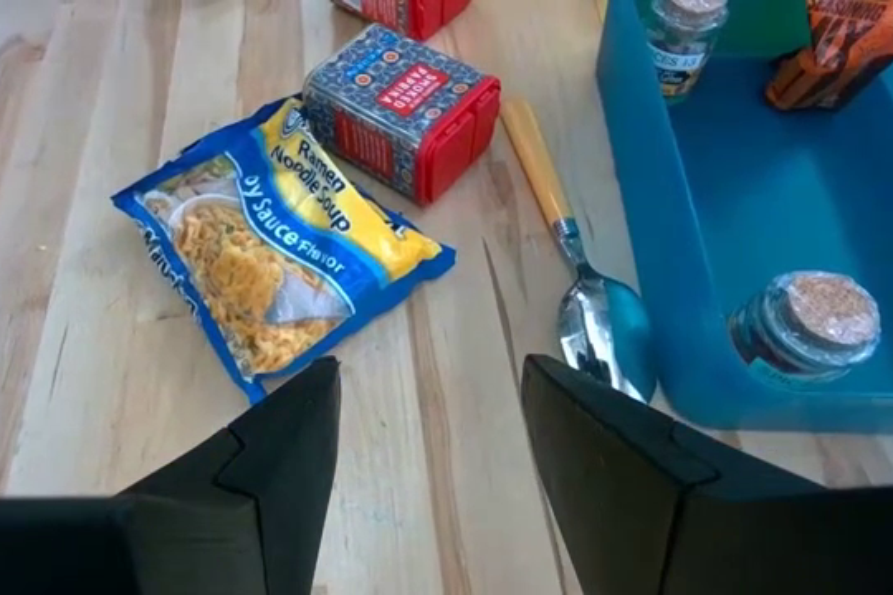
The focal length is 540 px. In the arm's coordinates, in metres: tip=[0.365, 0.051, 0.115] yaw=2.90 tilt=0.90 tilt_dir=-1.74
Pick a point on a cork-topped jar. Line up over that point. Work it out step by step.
Cork-topped jar: at (809, 323)
Going straight down, the gripper lands at: (449, 500)
Gap right in the image ≈ 0.126 m
Gap up in the image ≈ 0.045 m
Image right, in the arm's axes = (cos(yaw), sin(yaw)) = (cos(2.90), sin(2.90)) = (-0.971, 0.239)
Image up, in the arm's axes = (-sin(yaw), cos(yaw)) = (-0.239, -0.971)
Move = gap right · image right + gap up · image up = 0.126 · (-0.971, 0.239) + 0.045 · (-0.239, -0.971) = (-0.133, -0.014) m
Goal = tip + move = (0.365, 0.051) + (-0.133, -0.014) = (0.232, 0.037) m
Distance to move = √((-0.133)² + (-0.014)²) = 0.134 m
Lined up to begin with (within 0.02 m)? 0.134 ≥ 0.02, so no
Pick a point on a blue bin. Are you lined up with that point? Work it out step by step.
Blue bin: at (726, 217)
Going straight down, the gripper lands at: (449, 500)
Gap right in the image ≈ 0.151 m
Gap up in the image ≈ 0.137 m
Image right, in the arm's axes = (cos(yaw), sin(yaw)) = (cos(2.90), sin(2.90)) = (-0.971, 0.239)
Image up, in the arm's axes = (-sin(yaw), cos(yaw)) = (-0.239, -0.971)
Move = gap right · image right + gap up · image up = 0.151 · (-0.971, 0.239) + 0.137 · (-0.239, -0.971) = (-0.179, -0.097) m
Goal = tip + move = (0.365, 0.051) + (-0.179, -0.097) = (0.186, -0.046) m
Distance to move = √((-0.179)² + (-0.097)²) = 0.204 m
Lined up (within 0.02 m)? 0.204 ≥ 0.02, so no
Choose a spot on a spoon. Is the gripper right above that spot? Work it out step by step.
Spoon: at (594, 314)
Going straight down, the gripper lands at: (449, 500)
Gap right in the image ≈ 0.069 m
Gap up in the image ≈ 0.078 m
Image right, in the arm's axes = (cos(yaw), sin(yaw)) = (cos(2.90), sin(2.90)) = (-0.971, 0.239)
Image up, in the arm's axes = (-sin(yaw), cos(yaw)) = (-0.239, -0.971)
Move = gap right · image right + gap up · image up = 0.069 · (-0.971, 0.239) + 0.078 · (-0.239, -0.971) = (-0.086, -0.059) m
Goal = tip + move = (0.365, 0.051) + (-0.086, -0.059) = (0.279, -0.008) m
Distance to move = √((-0.086)² + (-0.059)²) = 0.104 m
Lined up (within 0.02 m)? 0.104 ≥ 0.02, so no
